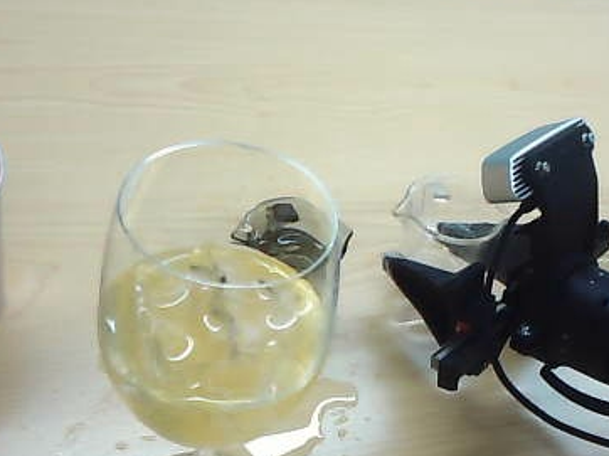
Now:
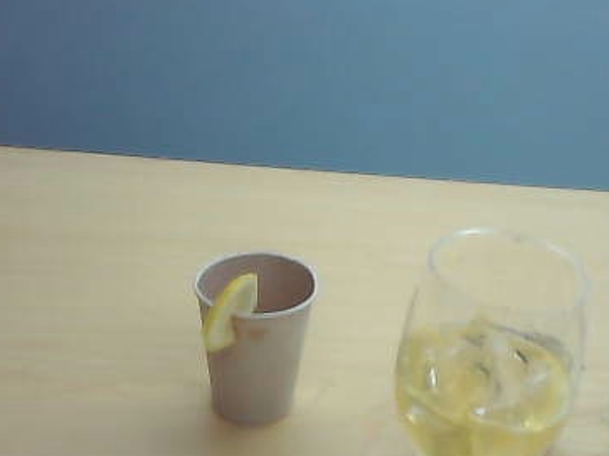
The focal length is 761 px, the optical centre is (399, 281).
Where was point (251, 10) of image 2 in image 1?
out of view
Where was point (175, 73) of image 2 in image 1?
out of view
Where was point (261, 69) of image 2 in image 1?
out of view
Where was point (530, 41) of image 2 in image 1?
out of view
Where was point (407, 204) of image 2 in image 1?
[139, 6]
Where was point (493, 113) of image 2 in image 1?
out of view
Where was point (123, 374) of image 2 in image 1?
out of view
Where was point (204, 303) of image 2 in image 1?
out of view
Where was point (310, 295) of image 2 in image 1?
out of view
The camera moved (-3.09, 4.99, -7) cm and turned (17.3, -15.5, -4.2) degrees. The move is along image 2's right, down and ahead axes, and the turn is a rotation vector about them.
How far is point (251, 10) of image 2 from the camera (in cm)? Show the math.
In image 1: out of view, so can't triangulate
Depth ≈ 171.9 cm
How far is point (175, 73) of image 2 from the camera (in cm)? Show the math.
In image 1: out of view, so can't triangulate
Depth ≈ 177.5 cm
